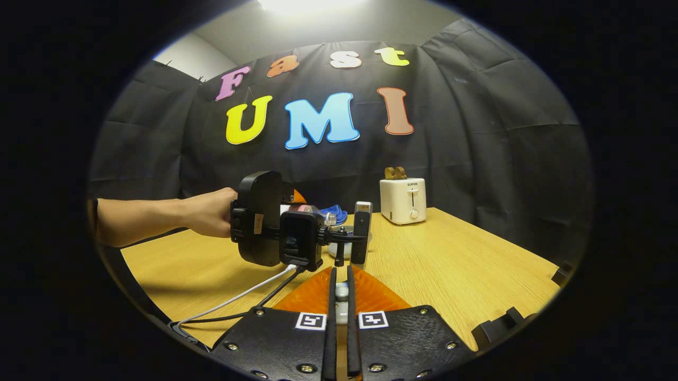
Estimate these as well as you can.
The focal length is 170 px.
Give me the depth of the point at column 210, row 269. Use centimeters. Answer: Roughly 15.2 cm.
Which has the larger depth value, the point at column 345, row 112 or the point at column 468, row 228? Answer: The point at column 345, row 112.
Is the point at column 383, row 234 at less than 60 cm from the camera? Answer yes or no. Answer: Yes.
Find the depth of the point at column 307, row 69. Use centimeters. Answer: Roughly 41.1 cm.
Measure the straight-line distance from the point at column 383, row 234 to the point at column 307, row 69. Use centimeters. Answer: Roughly 59.9 cm.
